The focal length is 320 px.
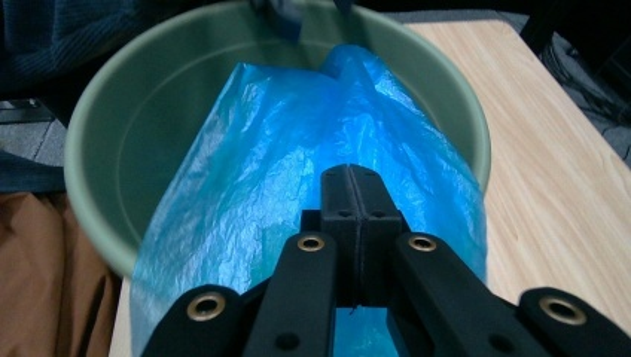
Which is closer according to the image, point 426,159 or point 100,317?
point 426,159

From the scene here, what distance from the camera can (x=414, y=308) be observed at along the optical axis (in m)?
0.066

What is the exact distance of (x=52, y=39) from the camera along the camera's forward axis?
1.129ft

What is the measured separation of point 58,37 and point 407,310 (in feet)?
1.433

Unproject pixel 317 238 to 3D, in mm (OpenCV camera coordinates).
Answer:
(1, 14, 72)

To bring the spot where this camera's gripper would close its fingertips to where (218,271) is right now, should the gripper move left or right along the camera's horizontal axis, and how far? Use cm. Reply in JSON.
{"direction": "left", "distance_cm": 3.7}

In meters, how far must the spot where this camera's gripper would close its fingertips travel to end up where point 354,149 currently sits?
0.025

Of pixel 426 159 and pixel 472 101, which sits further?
pixel 472 101

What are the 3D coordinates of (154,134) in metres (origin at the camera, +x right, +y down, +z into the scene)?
(-0.110, -0.030, 0.220)

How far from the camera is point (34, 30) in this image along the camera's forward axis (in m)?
0.336

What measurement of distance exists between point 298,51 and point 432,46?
10.3 cm

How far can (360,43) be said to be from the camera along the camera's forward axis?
237 millimetres

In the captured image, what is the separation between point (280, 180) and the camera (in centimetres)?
11.7

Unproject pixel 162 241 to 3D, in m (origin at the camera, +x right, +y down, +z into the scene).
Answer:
(-0.048, 0.020, 0.102)

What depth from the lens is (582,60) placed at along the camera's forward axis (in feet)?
4.705

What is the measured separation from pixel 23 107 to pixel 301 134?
5.319 ft

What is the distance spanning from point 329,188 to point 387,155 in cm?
4.0

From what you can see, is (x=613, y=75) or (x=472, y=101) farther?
(x=613, y=75)

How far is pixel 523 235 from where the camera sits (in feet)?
1.151

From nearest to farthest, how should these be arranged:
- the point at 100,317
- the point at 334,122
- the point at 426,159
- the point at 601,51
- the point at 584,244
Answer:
the point at 426,159
the point at 334,122
the point at 100,317
the point at 584,244
the point at 601,51

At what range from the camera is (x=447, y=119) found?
193 mm

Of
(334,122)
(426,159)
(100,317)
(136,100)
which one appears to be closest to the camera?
(426,159)

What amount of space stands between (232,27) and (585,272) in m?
0.408

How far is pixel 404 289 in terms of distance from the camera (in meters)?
0.069

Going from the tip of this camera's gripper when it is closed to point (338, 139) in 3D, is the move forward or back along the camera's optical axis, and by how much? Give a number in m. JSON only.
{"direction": "forward", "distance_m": 0.023}

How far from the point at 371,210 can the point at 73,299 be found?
1.122 ft

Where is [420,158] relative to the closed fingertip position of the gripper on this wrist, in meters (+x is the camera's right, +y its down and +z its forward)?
(0.032, -0.014, 0.013)
